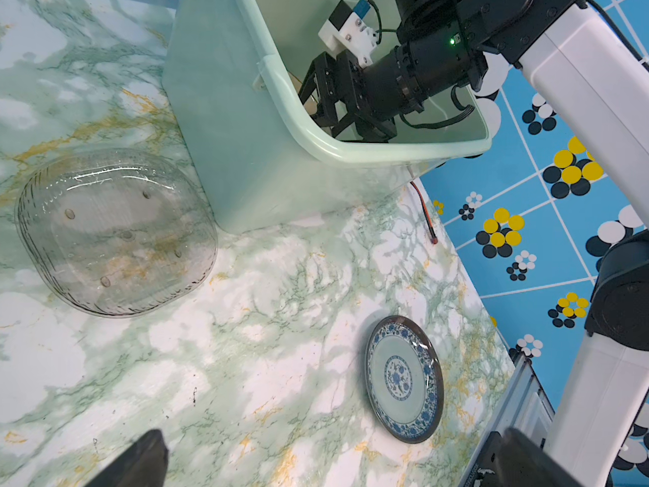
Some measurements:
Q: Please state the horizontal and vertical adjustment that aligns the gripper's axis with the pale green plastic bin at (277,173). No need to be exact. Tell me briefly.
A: Just 39 millimeters to the left and 18 millimeters up.
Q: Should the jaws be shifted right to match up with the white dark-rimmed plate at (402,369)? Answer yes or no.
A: Yes.
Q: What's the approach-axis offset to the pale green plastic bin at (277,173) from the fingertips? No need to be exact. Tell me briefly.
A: The pale green plastic bin at (277,173): 217 millimeters.
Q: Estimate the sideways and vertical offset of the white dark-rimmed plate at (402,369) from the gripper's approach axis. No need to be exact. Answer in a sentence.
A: The sideways and vertical offset from the gripper's axis to the white dark-rimmed plate at (402,369) is 110 millimeters to the right and 266 millimeters down.
